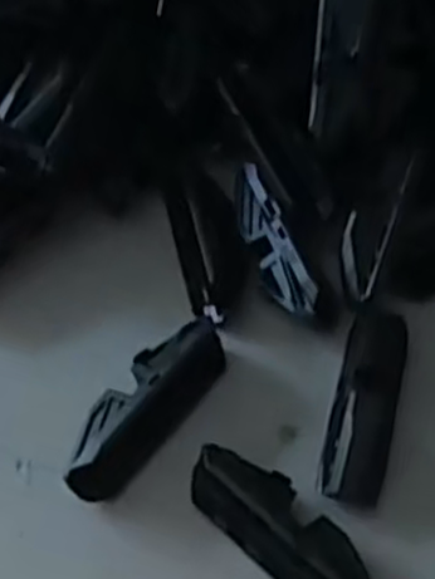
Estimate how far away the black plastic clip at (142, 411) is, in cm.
30.8
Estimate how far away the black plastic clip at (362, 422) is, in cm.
32.1
